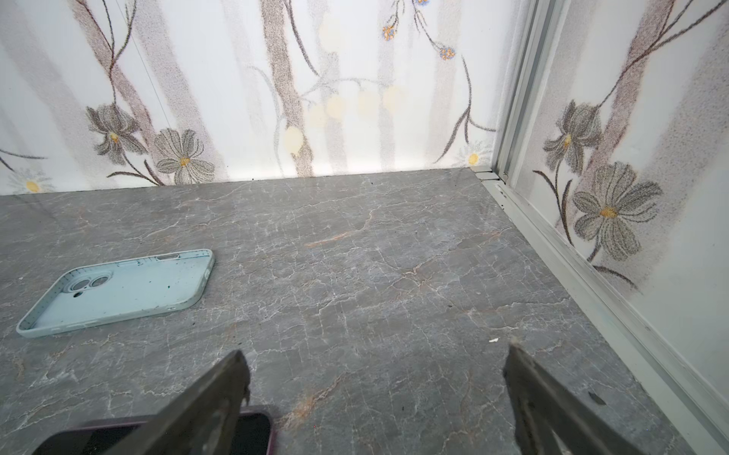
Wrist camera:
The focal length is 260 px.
A scanner reads this picture one horizontal line at a time, beginning with the bottom line. Which of the dark slab @ [373, 277] or the purple-edged phone @ [89, 440] does it reach first?
A: the dark slab
B: the purple-edged phone
Answer:
B: the purple-edged phone
Suppose the image is rotated 180 degrees. Which of the purple-edged phone @ [89, 440] or the dark slab @ [373, 277] would end up nearer the top edge?
A: the purple-edged phone
B: the dark slab
Answer:
A: the purple-edged phone
After a horizontal mirror of the image, is the dark slab @ [373, 277] found to the left or right of the purple-edged phone @ [89, 440]?
A: left
B: right
Answer:
A: left
An instruction says 'move ___ from the dark slab @ [373, 277] to reach the purple-edged phone @ [89, 440]' in the camera's view. Which word would make it wrong, left or right?
A: left
B: right
Answer:
B: right
